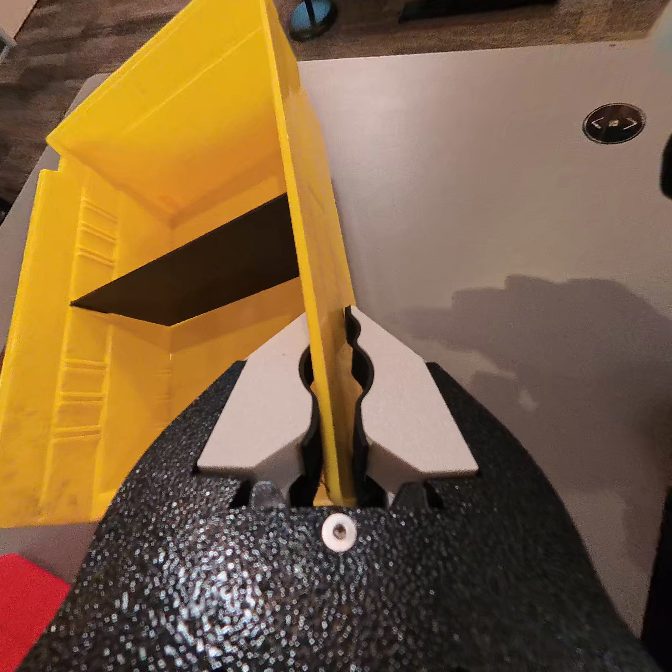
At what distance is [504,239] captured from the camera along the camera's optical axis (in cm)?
20.2

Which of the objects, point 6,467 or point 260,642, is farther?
point 6,467

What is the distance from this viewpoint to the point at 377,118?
0.859 feet

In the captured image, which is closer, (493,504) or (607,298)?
(493,504)

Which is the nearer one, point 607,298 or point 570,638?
point 570,638

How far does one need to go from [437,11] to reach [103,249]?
1.618 metres

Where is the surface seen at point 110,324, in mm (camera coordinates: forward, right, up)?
(221, -176, 9)

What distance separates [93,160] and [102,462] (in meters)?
0.246

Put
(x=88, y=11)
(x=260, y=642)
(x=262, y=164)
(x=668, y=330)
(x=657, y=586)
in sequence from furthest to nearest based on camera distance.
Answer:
(x=88, y=11), (x=262, y=164), (x=668, y=330), (x=657, y=586), (x=260, y=642)

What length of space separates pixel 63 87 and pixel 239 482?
3144mm

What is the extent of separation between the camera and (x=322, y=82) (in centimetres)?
29.4

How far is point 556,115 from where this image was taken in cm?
21.3

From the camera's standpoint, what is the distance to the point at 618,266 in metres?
0.178

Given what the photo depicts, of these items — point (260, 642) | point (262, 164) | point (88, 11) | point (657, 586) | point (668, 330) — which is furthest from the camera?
point (88, 11)

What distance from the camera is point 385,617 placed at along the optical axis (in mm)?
41

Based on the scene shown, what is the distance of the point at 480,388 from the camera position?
18.4 cm

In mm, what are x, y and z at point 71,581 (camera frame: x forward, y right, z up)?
(237, -220, -203)

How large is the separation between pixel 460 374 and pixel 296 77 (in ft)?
0.702

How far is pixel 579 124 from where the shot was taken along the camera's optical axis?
0.677 feet

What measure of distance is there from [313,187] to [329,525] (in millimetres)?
147

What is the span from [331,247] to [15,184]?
9.068ft

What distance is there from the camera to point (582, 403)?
0.546 feet

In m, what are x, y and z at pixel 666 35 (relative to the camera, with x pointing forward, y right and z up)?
(0.203, 0.239, 0.217)
